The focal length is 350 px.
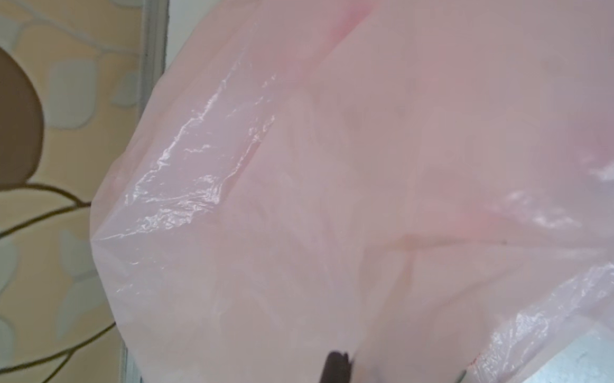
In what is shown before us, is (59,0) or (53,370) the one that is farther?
(53,370)

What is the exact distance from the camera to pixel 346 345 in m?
0.258

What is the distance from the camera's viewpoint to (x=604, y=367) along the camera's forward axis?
0.228 meters

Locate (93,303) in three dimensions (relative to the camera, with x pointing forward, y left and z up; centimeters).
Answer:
(40.0, 21.4, -10.6)

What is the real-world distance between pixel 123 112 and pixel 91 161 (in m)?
0.055

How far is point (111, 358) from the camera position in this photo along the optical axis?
435mm

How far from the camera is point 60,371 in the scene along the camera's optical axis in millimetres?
391

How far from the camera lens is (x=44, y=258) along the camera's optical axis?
34.9 centimetres

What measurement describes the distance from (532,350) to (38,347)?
1.386ft

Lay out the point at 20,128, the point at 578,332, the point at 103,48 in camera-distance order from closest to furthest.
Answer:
the point at 578,332 < the point at 20,128 < the point at 103,48

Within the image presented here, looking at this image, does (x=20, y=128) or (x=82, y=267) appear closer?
(x=20, y=128)

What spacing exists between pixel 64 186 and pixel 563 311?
0.422 m

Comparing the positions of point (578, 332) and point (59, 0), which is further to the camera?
point (59, 0)

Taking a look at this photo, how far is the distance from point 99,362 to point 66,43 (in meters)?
0.307

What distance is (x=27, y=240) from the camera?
0.335 metres

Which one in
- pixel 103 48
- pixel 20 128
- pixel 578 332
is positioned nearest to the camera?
pixel 578 332

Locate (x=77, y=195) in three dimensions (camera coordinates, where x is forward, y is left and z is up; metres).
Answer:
(0.362, 0.210, -0.002)

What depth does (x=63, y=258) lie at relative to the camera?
14.30 inches

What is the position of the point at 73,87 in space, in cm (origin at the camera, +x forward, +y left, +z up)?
(33.9, 20.3, 8.7)

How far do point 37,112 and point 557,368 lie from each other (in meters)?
0.448

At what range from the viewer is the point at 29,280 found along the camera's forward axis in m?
0.342

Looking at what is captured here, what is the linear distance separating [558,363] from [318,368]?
174mm

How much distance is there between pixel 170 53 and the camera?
35.3 cm
